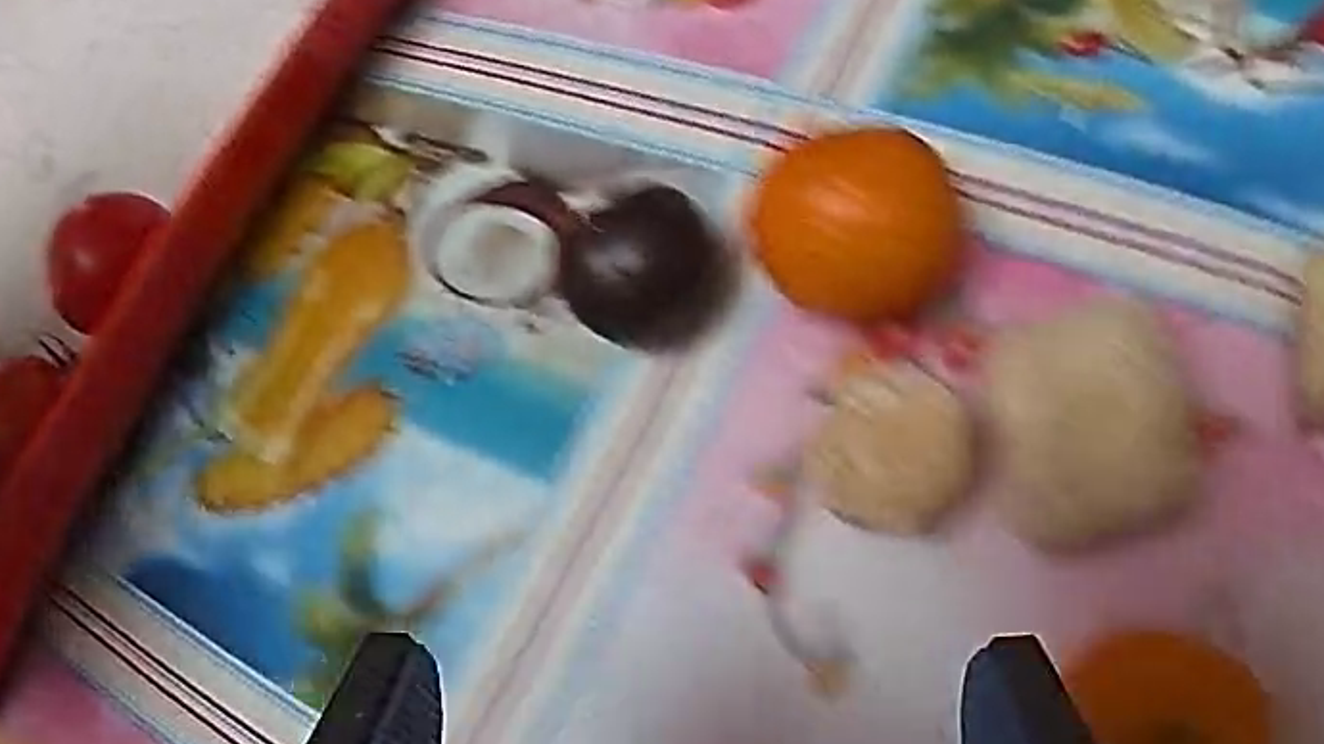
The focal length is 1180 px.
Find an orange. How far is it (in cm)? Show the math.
Position in the image: (849, 217)
Endpoints: (749, 226), (962, 226)
Apparent size = 962 − 749 = 213 px
True size ≈ 3.5 cm
Depth = focal length × true size ÷ apparent size = 1180 × 3.5 ÷ 213 = 19.4 cm
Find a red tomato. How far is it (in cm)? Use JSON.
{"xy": [6, 397], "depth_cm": 21.2}
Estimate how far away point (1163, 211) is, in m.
0.20
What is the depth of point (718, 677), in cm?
18.2
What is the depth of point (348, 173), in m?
0.25
